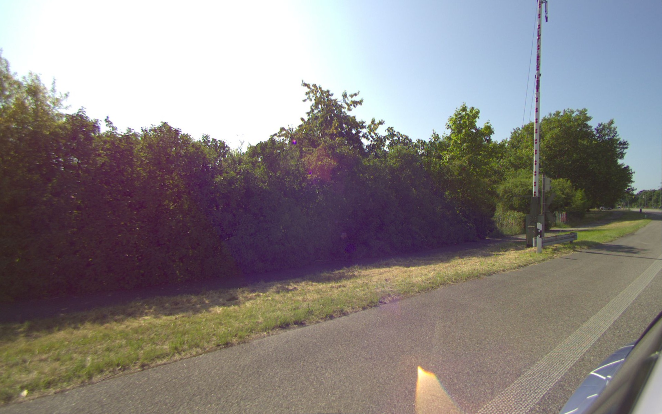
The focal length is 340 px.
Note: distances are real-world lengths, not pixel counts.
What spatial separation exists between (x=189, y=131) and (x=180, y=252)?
3.27 m

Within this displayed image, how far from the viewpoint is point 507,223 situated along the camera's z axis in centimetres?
2423

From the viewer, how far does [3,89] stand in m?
7.16

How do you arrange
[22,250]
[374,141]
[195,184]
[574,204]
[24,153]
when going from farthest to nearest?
[574,204], [374,141], [195,184], [24,153], [22,250]

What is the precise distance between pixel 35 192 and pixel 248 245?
182 inches

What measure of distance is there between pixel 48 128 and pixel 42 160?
0.77 m

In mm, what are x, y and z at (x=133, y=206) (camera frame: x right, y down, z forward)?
(-4604, 83, 8176)

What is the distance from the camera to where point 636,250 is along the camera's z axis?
12131 millimetres

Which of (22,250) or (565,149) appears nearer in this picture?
(22,250)

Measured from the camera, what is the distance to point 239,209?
969 cm

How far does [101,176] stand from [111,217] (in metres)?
0.97

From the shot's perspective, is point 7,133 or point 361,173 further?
point 361,173

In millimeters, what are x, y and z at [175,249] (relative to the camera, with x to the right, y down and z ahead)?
(-3548, 1044, 8051)

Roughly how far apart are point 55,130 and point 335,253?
845 centimetres

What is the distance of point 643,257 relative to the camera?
33.8 ft

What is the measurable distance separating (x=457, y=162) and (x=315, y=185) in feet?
28.1

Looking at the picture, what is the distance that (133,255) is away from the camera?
7.53 metres

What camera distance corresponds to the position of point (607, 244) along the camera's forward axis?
46.5 feet

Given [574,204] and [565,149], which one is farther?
[565,149]

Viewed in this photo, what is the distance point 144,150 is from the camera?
8760 mm

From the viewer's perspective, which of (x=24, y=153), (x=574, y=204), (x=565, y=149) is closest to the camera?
(x=24, y=153)

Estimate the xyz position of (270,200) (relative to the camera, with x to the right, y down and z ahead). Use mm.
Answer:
(-1629, -68, 9967)

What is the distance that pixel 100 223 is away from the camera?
24.4 ft
